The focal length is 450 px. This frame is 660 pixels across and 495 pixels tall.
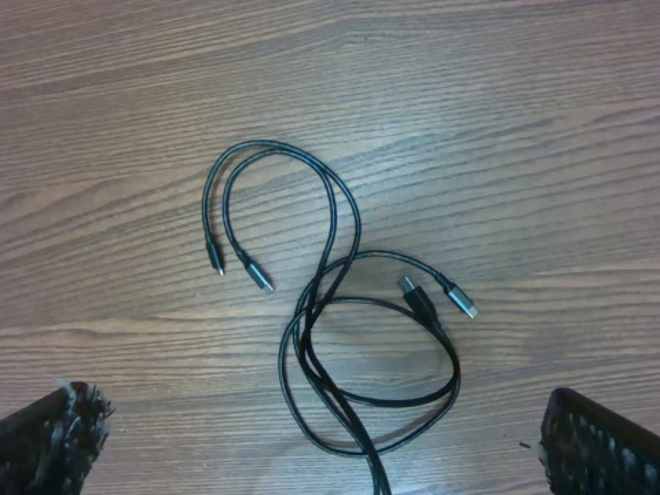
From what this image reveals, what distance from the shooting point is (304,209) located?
14.38 inches

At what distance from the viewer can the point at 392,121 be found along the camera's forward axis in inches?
14.02

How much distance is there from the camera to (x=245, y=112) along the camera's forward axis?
367mm

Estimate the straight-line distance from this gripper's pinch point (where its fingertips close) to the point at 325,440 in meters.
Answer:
0.30

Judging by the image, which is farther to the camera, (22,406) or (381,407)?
(22,406)

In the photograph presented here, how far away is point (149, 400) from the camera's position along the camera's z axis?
0.38m

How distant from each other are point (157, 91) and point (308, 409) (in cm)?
29.5

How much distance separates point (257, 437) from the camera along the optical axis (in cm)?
37.5

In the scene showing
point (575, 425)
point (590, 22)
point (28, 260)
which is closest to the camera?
point (575, 425)

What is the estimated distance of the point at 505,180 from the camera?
0.35 metres

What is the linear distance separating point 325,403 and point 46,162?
317mm

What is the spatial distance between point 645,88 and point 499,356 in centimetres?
23.4

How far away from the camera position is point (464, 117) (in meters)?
0.35

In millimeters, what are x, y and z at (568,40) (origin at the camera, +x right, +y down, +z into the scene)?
(184, -160, 342)

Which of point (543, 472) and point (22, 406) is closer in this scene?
point (543, 472)

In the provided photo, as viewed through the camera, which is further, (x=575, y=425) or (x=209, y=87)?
(x=209, y=87)

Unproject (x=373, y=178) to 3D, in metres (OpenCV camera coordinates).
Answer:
(0.035, -0.056, 0.359)

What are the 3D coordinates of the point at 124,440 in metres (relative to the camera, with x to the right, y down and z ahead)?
(-0.179, 0.168, 0.386)

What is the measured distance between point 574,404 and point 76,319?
40.5cm

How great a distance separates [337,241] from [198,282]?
12.2 cm

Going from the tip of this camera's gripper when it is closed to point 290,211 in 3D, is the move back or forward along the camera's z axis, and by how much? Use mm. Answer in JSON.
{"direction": "forward", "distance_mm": 271}

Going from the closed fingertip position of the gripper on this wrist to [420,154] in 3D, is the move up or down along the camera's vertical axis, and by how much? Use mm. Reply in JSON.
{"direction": "up", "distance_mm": 108}

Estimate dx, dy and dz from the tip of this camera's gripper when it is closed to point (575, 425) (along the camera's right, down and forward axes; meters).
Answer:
(0.047, -0.001, -0.011)

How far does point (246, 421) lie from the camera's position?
1.232 ft

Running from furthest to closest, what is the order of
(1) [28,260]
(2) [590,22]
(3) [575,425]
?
(1) [28,260] > (2) [590,22] > (3) [575,425]

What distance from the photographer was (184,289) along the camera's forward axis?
0.38 m

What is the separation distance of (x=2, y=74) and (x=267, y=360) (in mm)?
341
